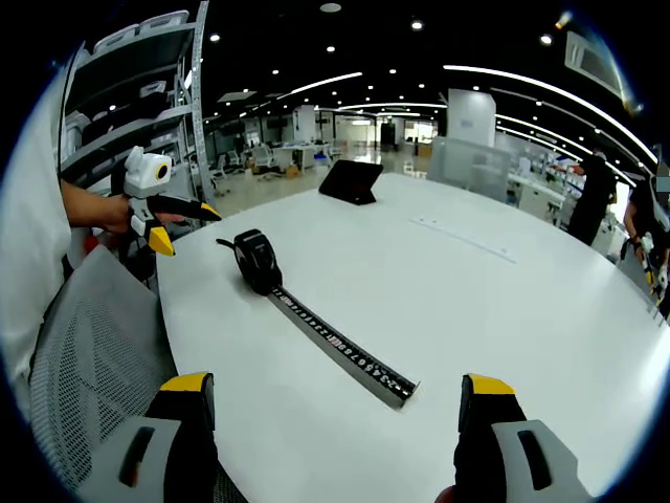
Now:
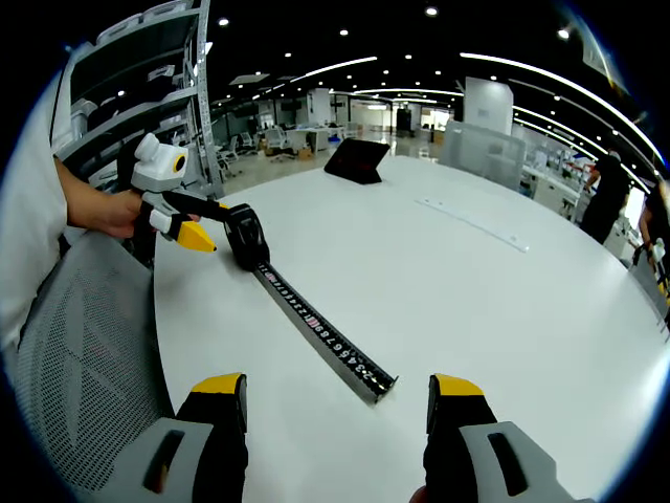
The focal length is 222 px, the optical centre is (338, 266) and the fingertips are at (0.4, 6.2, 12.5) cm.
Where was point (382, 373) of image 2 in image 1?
[404, 381]
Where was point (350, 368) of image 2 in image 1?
[375, 379]
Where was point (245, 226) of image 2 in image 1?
[260, 252]
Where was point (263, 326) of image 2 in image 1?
[286, 348]
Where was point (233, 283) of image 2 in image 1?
[248, 307]
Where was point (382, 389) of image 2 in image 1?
[406, 394]
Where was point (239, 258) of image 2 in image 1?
[252, 283]
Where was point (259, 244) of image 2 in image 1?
[272, 269]
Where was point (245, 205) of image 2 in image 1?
[256, 231]
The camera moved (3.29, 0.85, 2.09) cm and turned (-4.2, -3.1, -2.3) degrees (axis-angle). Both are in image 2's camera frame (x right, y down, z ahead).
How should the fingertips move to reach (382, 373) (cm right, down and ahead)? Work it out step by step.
Same point in image 1: (404, 381)
Lens distortion: too large to triangulate
Estimated depth ≈ 17.2 cm
Right of the camera ≈ 3.8 cm
Down from the camera ≈ 9.2 cm
Offset = (right, down, depth) - fingertips = (3.8, 9.2, 17.2) - (0.4, 6.2, 12.5) = (3.4, 3.0, 4.7) cm
Is that point where the fingertips would close? no
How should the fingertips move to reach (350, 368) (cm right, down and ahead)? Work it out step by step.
Same point in image 1: (375, 379)
Lens distortion: too large to triangulate
Estimated depth ≈ 18.2 cm
Right of the camera ≈ 1.1 cm
Down from the camera ≈ 9.0 cm
Offset = (right, down, depth) - fingertips = (1.1, 9.0, 18.2) - (0.4, 6.2, 12.5) = (0.7, 2.8, 5.7) cm
Is that point where the fingertips would close? no
